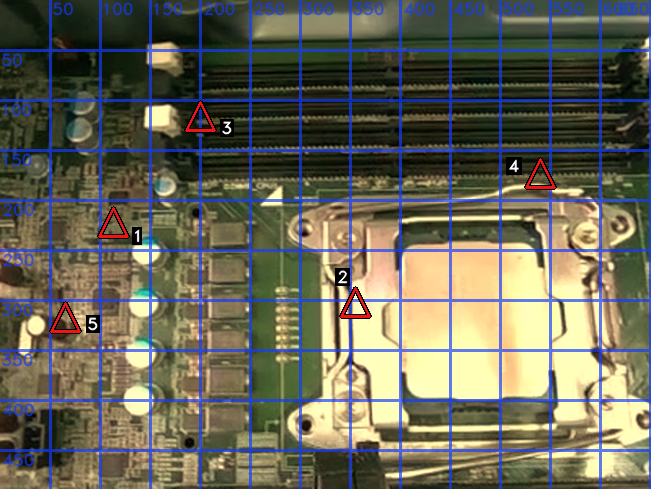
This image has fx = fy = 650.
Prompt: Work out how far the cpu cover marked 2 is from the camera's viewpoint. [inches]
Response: 7.2 inches

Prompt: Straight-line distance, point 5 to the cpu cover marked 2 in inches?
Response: 3.3 inches

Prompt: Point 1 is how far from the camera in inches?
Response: 7.6 inches

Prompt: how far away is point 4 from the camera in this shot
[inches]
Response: 7.7 inches

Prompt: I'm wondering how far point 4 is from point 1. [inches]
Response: 5.1 inches

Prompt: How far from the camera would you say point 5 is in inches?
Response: 7.3 inches

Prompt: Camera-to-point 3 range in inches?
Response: 7.7 inches

